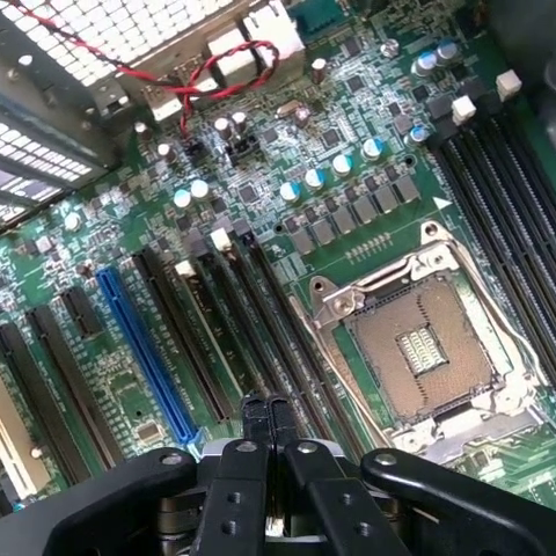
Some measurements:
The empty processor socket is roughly 4.8 cm across.
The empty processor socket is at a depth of 20.7 cm.
